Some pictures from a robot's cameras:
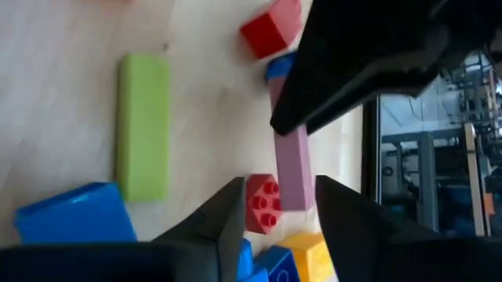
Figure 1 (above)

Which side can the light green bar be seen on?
Left
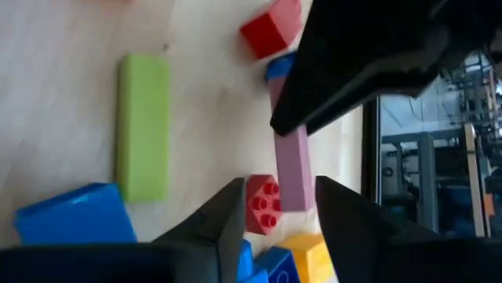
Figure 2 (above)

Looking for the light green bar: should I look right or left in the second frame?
Left
